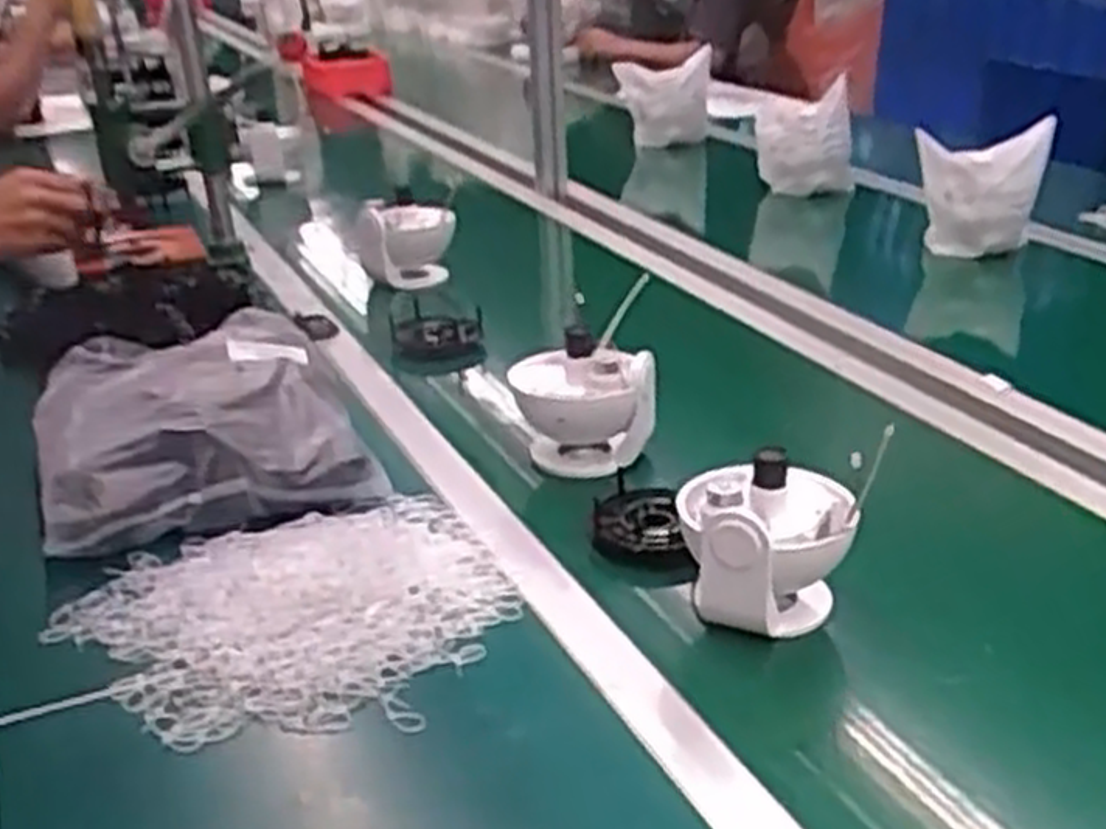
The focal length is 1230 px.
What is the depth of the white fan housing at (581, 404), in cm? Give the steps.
Edge pixels: (575, 328), (575, 479)
Real span ~ 13.3 cm
Apparent span = 479 - 328 = 151 px
Depth = focal length * real span / apparent span = 1230 * 13.3 / 151 = 108.3 cm
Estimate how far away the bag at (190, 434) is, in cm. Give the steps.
Edge pixels: (43, 547), (389, 479)
Real span ~ 30.7 cm
Apparent span = sqrt((389 - 43)**2 + (547 - 479)**2) = 353 px
Depth = focal length * real span / apparent span = 1230 * 30.7 / 353 = 107.0 cm
